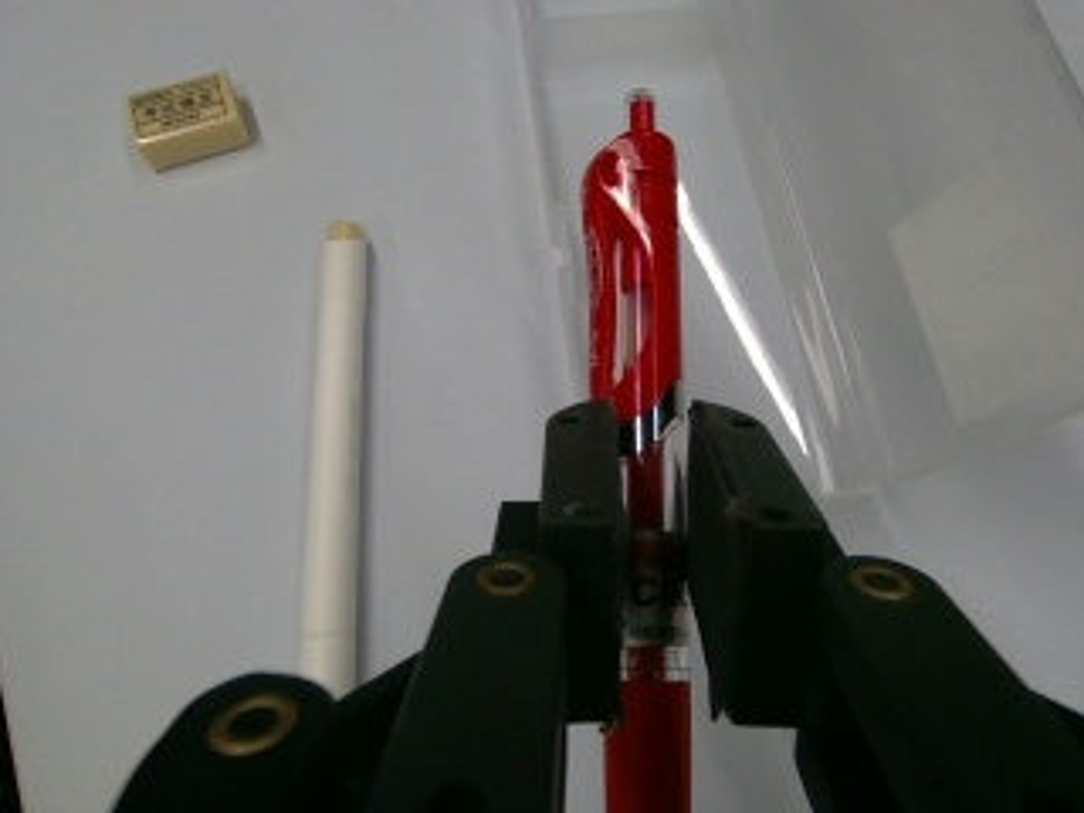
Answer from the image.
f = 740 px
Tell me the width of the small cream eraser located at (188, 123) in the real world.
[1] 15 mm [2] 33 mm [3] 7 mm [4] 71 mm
2
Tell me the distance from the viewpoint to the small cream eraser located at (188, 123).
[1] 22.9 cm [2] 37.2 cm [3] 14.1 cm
1
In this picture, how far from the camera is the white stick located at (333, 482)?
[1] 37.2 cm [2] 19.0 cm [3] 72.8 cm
2
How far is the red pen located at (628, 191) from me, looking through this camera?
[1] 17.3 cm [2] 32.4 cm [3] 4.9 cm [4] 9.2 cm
4
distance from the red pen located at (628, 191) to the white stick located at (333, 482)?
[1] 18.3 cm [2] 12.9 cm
2
